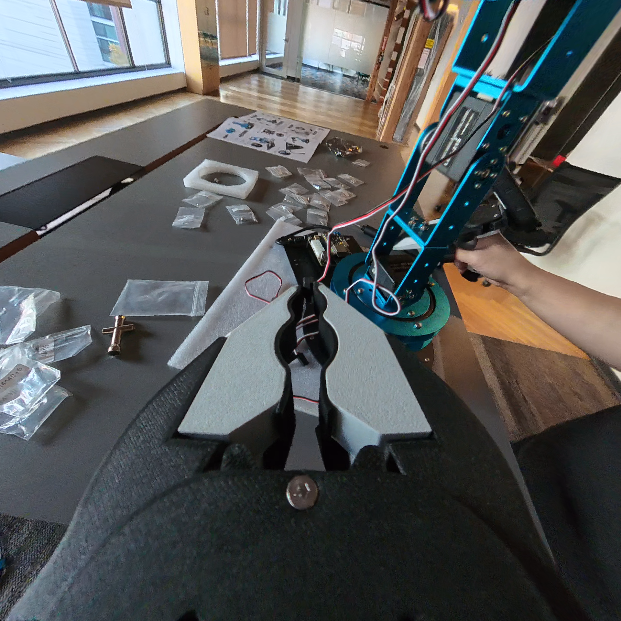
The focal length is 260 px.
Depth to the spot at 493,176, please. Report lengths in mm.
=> about 159 millimetres
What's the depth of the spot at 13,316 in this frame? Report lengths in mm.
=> about 248 millimetres
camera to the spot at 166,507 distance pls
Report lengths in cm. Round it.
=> about 5 centimetres
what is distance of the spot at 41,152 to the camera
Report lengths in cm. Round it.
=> about 254 centimetres
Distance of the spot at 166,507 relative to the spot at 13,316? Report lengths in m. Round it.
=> about 0.33 metres
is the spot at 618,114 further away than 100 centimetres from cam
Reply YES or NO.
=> YES
